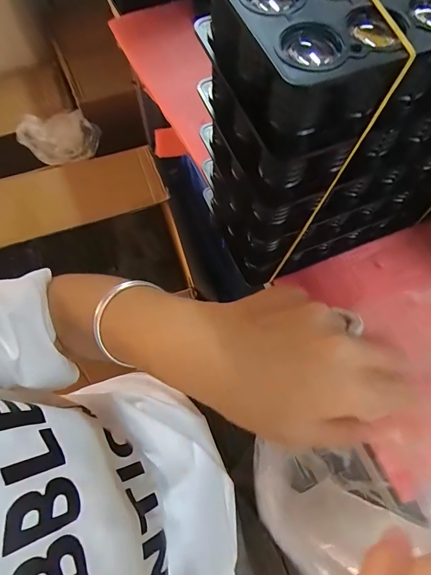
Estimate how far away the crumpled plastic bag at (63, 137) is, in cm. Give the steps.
Opposite edges: (16, 139), (101, 131)
Real span ≈ 22.1 cm
Span in the image = √((101 − 16)² + (139 − 131)²) = 85 px
Focal length ≈ 360 px
Distance from the camera = focal length × real span / span in the image = 360 × 22.1 / 85 = 93.6 cm
